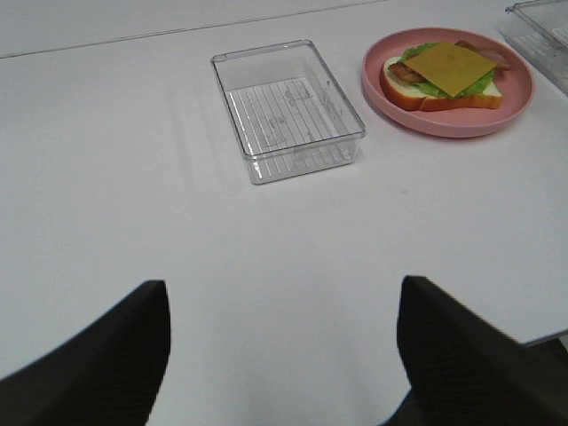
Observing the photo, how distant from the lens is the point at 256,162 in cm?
45.0

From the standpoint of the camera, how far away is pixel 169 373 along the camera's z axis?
0.346 meters

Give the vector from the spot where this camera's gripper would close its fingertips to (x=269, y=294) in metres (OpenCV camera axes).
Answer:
(-0.012, 0.058, 0.268)

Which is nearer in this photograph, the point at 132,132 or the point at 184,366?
the point at 184,366

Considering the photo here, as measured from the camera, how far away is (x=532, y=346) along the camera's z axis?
365mm

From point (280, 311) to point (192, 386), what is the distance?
0.091 m

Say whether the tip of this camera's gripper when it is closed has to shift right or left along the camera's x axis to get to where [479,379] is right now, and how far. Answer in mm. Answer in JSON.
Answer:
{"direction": "right", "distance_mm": 35}

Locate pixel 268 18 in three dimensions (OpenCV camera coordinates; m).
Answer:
(-0.022, -0.280, 0.703)

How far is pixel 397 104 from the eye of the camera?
1.784 ft

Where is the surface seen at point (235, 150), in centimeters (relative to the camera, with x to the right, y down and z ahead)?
(-5.4, -5.0, 50.7)

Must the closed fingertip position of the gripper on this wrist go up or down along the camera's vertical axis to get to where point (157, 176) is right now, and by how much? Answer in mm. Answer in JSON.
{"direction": "up", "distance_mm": 51}

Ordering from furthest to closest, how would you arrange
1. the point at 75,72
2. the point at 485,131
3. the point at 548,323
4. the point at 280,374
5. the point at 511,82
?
the point at 75,72 > the point at 511,82 > the point at 485,131 > the point at 548,323 > the point at 280,374

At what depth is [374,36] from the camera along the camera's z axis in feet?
2.176

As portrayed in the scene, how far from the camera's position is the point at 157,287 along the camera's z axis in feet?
0.358

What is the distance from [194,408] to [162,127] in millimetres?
326

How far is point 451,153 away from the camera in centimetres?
50.2

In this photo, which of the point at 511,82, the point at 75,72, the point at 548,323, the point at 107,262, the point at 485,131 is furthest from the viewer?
the point at 75,72

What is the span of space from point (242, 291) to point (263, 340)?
0.159 feet

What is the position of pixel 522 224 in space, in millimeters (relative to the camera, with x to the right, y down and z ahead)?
(237, 30, 438)

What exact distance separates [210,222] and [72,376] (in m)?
0.370

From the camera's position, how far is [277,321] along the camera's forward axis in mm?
372

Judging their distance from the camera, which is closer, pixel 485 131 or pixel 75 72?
pixel 485 131

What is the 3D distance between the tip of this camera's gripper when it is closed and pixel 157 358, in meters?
0.034

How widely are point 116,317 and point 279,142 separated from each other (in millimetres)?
431

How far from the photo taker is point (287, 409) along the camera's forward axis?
328 millimetres

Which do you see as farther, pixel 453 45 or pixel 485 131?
pixel 453 45

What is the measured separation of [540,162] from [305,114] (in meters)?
0.271
